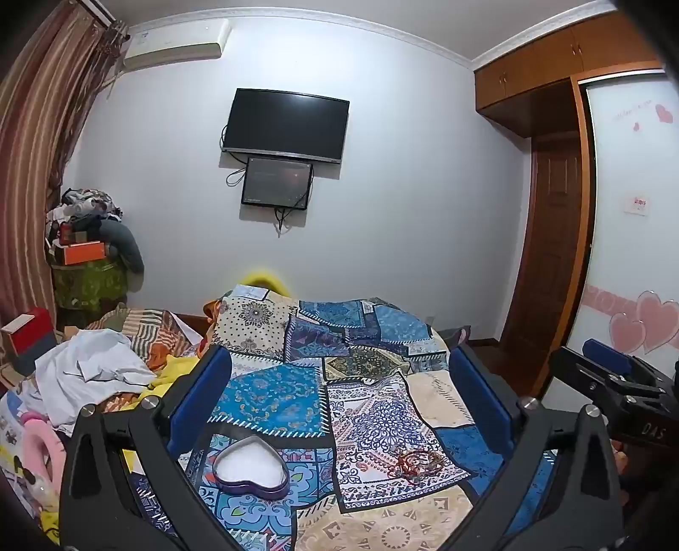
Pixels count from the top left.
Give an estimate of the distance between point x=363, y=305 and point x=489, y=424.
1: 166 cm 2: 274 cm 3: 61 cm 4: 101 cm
4
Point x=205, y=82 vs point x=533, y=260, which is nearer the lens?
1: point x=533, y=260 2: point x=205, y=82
2
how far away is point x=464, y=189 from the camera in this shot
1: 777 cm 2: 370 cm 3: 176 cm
3
